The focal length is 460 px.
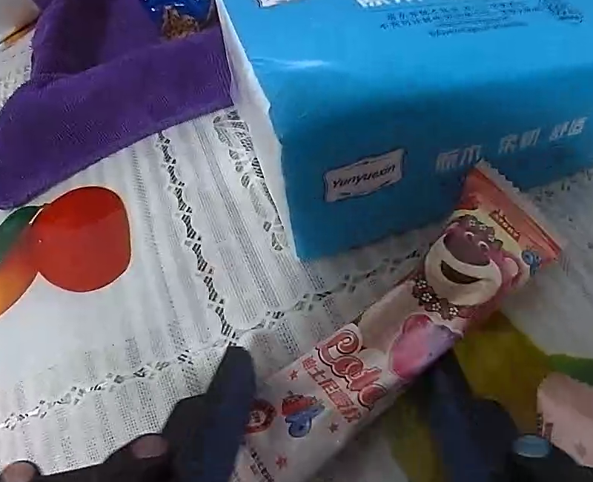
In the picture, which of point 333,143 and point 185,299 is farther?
point 185,299

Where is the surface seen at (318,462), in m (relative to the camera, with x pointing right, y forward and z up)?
(0.005, 0.103, -0.054)

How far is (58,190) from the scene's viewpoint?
0.176 meters

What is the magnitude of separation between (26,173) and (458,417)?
181 mm

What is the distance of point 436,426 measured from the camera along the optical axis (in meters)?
0.102

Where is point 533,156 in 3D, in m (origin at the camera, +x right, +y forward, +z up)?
(0.080, 0.138, 0.029)

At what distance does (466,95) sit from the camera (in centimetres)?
11.0

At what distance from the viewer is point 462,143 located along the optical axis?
123mm

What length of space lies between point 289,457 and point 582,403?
0.075 meters

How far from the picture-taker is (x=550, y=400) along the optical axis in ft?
0.311

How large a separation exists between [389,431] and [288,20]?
12.0cm

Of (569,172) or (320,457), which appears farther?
(569,172)

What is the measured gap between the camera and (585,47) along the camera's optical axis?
11.4 cm

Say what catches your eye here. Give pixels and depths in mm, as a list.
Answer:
- long pink snack packet [391, 345]: 110 mm
- fruit-print tablecloth [87, 322]: 141 mm
- blue tissue pack [443, 85]: 108 mm

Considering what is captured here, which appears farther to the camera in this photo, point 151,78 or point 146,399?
point 151,78

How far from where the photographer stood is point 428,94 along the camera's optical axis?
0.108 meters

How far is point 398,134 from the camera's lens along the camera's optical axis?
11.4 centimetres
